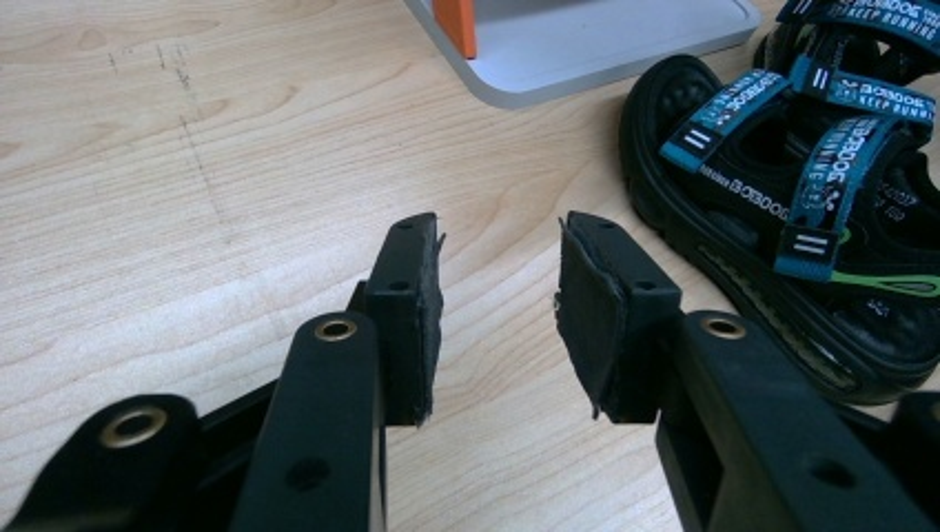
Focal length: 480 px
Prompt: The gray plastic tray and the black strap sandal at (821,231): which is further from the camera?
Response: The gray plastic tray

